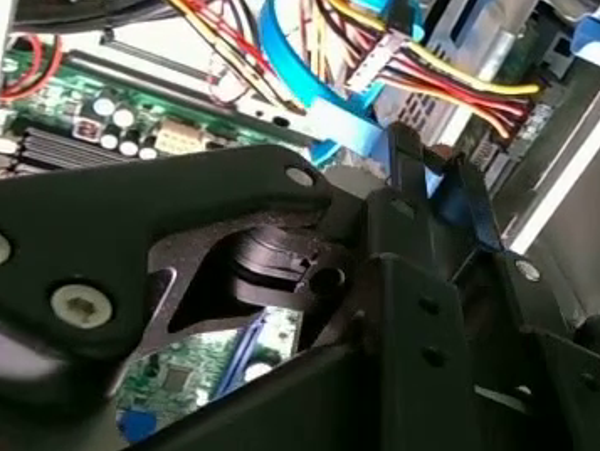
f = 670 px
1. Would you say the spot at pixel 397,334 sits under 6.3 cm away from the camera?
no
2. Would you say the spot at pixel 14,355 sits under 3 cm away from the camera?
no
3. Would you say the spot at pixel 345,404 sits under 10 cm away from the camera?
yes
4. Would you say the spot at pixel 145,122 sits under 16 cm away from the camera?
no
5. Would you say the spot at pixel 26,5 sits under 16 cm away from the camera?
no
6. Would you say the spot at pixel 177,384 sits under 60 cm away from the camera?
yes
